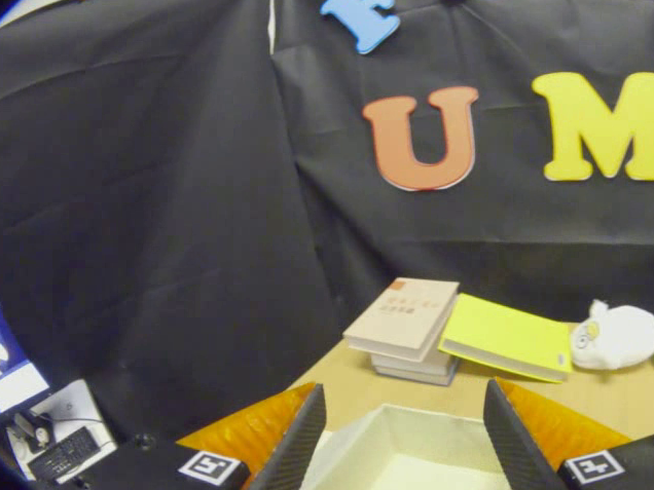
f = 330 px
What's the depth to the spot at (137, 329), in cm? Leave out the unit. 78
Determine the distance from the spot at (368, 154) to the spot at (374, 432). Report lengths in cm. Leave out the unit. 77
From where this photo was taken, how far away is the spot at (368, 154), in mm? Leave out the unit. 879
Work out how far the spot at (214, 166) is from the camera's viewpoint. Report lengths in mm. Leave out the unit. 895
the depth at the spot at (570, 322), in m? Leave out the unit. 0.65
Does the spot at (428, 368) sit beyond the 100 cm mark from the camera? no
